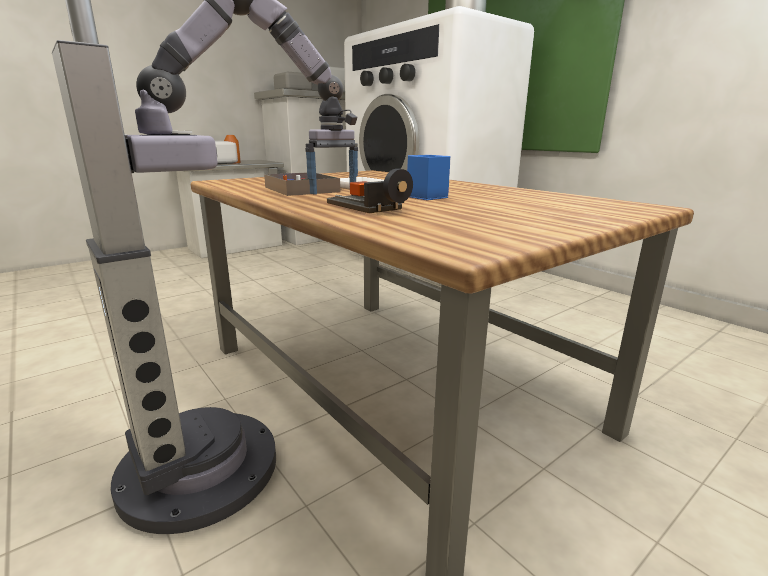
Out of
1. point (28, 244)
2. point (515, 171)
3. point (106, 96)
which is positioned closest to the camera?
point (106, 96)

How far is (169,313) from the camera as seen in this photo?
2.58 m

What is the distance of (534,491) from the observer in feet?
4.34

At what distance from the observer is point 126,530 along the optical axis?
1.19m

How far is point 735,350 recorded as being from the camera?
2.19m

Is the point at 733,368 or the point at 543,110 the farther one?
the point at 543,110

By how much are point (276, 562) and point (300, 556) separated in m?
0.06

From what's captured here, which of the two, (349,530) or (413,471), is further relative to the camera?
(349,530)

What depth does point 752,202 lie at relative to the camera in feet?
7.70

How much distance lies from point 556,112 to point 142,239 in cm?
291.2

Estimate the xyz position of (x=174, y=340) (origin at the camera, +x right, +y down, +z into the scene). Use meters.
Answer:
(-1.087, 0.272, 2.253)

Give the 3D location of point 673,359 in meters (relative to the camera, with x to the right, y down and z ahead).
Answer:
(1.400, 0.346, 2.100)

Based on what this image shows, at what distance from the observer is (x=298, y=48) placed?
3.676 feet

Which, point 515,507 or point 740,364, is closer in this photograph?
point 515,507

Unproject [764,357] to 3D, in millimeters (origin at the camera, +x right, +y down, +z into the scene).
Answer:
(1862, 340, 2125)

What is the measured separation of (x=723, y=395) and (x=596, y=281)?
4.449 ft

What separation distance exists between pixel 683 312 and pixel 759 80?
128.9 centimetres

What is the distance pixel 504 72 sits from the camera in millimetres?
2769

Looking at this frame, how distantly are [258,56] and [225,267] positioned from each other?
9.476ft

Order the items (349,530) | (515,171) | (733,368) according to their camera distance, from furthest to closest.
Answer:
1. (515,171)
2. (733,368)
3. (349,530)

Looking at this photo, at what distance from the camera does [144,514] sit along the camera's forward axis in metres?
1.18

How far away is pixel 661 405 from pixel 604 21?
7.663 feet

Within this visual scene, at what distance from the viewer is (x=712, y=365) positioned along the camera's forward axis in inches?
80.63
